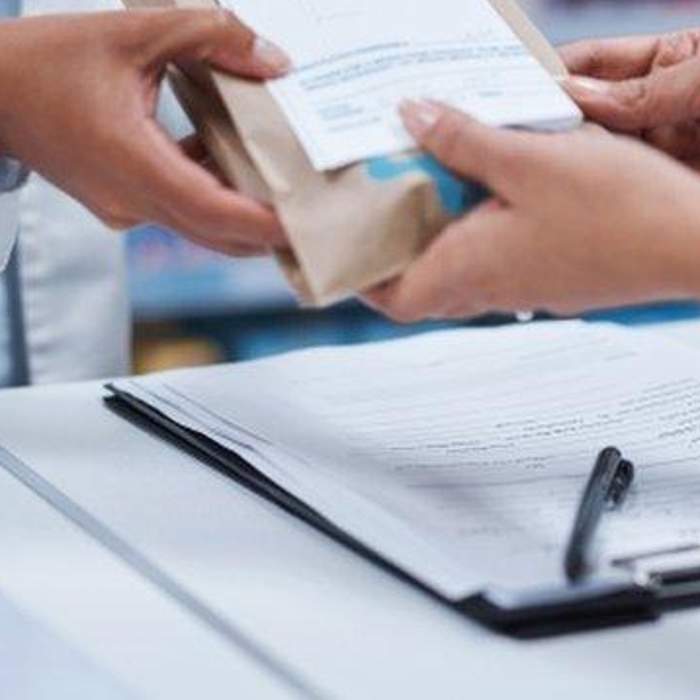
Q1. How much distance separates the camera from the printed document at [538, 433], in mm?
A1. approx. 1079 millimeters

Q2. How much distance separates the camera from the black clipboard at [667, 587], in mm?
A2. approx. 943 millimeters

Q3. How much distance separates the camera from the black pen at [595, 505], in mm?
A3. approx. 972 millimeters

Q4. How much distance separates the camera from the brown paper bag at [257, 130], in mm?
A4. approx. 1008 millimeters

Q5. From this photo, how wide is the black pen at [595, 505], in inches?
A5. approx. 0.5 inches

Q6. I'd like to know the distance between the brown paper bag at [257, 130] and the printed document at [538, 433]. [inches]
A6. approx. 6.5 inches

